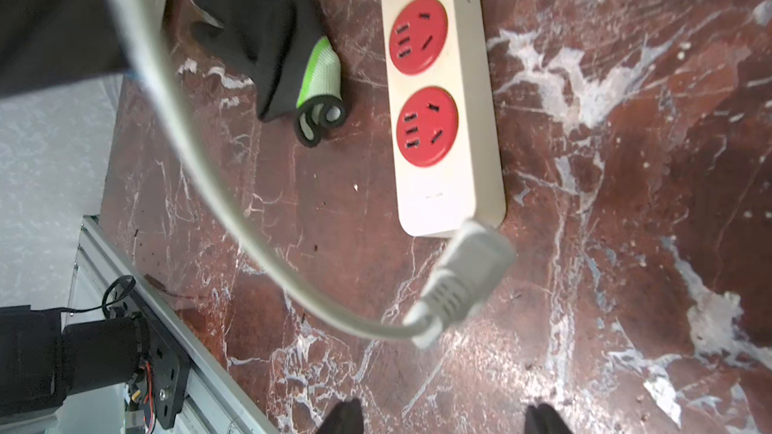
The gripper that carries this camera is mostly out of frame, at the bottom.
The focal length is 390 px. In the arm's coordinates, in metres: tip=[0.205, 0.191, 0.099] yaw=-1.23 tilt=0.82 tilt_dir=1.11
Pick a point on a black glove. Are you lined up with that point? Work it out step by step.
Black glove: at (282, 42)
Going straight down, the gripper lands at: (572, 337)
Gap right in the image ≈ -0.204 m
Gap up in the image ≈ 0.172 m
Image right, in the arm's axes = (cos(yaw), sin(yaw)) = (cos(-1.23), sin(-1.23)) = (0.334, -0.942)
Image up, in the arm's axes = (-sin(yaw), cos(yaw)) = (0.942, 0.334)
Move = gap right × image right + gap up × image up = -0.204 × (0.334, -0.942) + 0.172 × (0.942, 0.334) = (0.094, 0.250) m
Target = tip + move = (0.205, 0.191) + (0.094, 0.250) = (0.299, 0.441) m
Length of the move = √(0.094² + 0.250²) = 0.267 m
Lined up (within 0.02 m)? 0.267 ≥ 0.02, so no
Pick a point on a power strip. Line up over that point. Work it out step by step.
Power strip: at (438, 53)
Going straight down, the gripper lands at: (572, 337)
Gap right in the image ≈ -0.051 m
Gap up in the image ≈ 0.121 m
Image right, in the arm's axes = (cos(yaw), sin(yaw)) = (cos(-1.23), sin(-1.23)) = (0.334, -0.942)
Image up, in the arm's axes = (-sin(yaw), cos(yaw)) = (0.942, 0.334)
Move = gap right × image right + gap up × image up = -0.051 × (0.334, -0.942) + 0.121 × (0.942, 0.334) = (0.097, 0.088) m
Target = tip + move = (0.205, 0.191) + (0.097, 0.088) = (0.302, 0.279) m
Length of the move = √(0.097² + 0.088²) = 0.131 m
Already lined up (within 0.02 m)? 0.131 ≥ 0.02, so no
